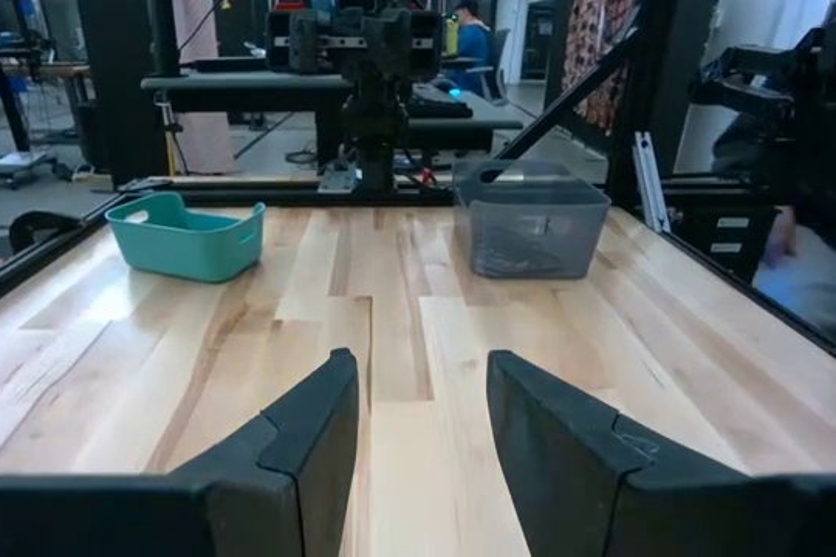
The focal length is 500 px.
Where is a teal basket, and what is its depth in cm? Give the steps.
Position in the image: (177, 242)
Edge pixels: (112, 229), (262, 246)
Apparent span = √((262 - 112)² + (246 - 229)²) = 151 px
True span ≈ 15.2 cm
Depth = focal length · true span / apparent span = 500 · 15.2 / 151 = 50.3 cm
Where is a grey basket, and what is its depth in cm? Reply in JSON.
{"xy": [531, 215], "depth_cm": 48.1}
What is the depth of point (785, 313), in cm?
44.5
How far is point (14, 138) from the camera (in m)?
4.333
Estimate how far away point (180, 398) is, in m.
0.347
